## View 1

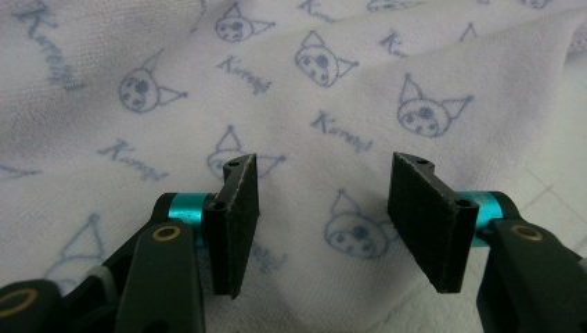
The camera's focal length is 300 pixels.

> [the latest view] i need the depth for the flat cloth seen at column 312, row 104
0.127 meters
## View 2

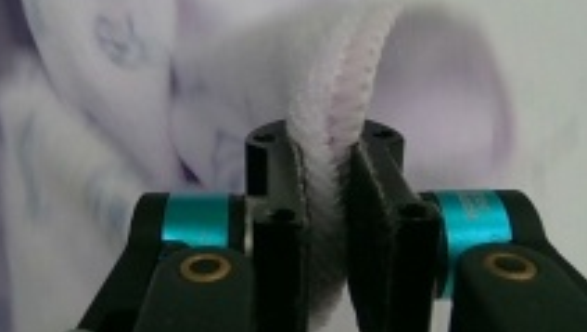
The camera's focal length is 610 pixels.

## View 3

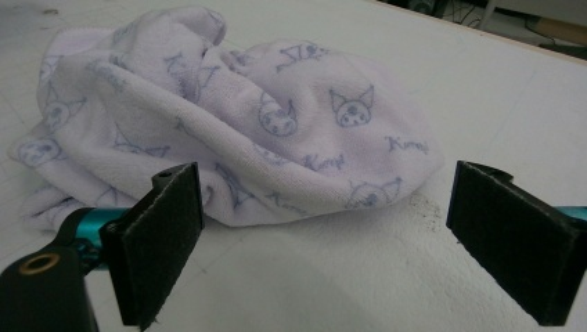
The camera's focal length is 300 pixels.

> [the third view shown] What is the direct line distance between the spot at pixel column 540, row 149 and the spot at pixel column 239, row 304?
0.232 meters
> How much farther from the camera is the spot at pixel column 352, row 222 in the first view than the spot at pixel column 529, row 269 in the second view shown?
0.033 meters
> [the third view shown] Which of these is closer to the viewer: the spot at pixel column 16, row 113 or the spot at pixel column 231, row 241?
The spot at pixel column 231, row 241
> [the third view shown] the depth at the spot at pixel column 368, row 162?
0.154 meters
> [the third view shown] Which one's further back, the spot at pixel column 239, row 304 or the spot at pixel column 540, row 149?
The spot at pixel column 540, row 149
